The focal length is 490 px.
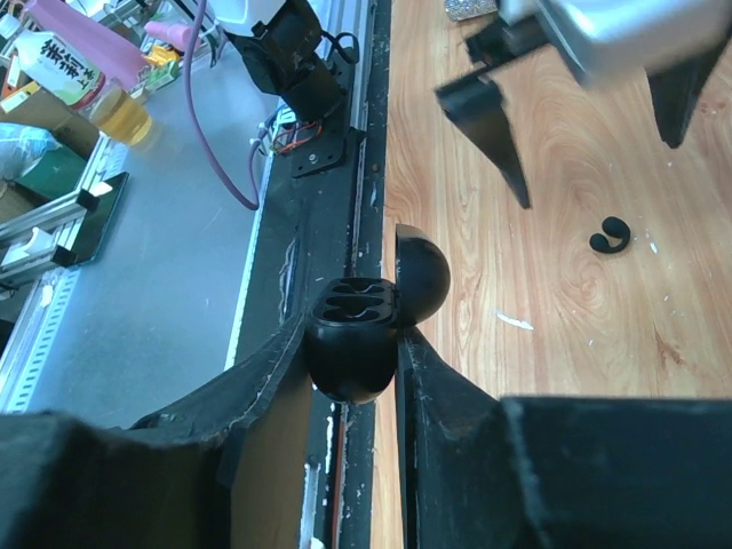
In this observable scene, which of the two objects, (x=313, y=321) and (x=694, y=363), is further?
(x=694, y=363)

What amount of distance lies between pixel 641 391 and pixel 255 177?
0.475 meters

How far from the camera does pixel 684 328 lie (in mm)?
297

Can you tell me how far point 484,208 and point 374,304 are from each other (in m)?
0.309

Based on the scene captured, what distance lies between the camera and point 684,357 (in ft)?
0.951

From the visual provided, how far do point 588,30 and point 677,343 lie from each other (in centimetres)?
23.6

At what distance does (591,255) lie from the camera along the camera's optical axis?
0.348 metres

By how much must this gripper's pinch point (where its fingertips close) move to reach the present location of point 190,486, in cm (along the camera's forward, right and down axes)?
(-9.8, -1.5, 0.5)

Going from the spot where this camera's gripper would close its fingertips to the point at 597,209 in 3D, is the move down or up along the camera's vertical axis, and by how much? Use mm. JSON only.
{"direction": "up", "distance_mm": 65}

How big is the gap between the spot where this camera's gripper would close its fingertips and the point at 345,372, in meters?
0.031

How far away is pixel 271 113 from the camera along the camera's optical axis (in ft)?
2.142

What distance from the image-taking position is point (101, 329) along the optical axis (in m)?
0.621

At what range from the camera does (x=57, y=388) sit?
1.998 ft

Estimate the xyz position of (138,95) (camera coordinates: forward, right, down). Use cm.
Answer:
(90.2, -41.8, -32.9)

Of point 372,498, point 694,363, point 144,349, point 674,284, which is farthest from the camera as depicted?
point 144,349

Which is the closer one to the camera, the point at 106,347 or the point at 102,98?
the point at 106,347

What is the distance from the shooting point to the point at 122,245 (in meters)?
0.696

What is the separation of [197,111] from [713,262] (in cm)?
73.0

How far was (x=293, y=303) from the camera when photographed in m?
0.473

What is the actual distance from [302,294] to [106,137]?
677 millimetres

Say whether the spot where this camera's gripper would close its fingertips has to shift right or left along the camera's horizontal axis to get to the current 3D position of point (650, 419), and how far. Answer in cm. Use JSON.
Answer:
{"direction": "right", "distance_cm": 2.3}

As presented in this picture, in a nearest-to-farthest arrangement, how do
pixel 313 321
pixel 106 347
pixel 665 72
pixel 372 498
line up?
pixel 313 321
pixel 665 72
pixel 372 498
pixel 106 347

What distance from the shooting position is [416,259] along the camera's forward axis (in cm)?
12.3

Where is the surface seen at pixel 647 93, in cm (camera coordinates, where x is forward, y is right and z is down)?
(38.8, 22.7, -14.6)

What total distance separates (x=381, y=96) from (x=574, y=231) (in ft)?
0.985

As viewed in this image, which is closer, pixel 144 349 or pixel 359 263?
pixel 359 263

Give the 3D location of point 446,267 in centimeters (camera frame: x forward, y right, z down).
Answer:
(12.9, 2.1, -0.2)
